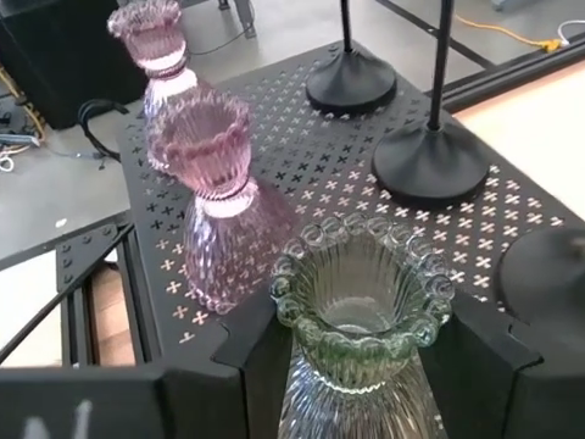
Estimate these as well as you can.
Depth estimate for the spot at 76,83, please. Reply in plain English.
Its depth is about 206.3 cm.

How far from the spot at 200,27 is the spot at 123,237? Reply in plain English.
They're about 280.4 cm apart.

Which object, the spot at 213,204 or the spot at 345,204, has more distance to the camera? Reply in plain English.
Farther: the spot at 345,204

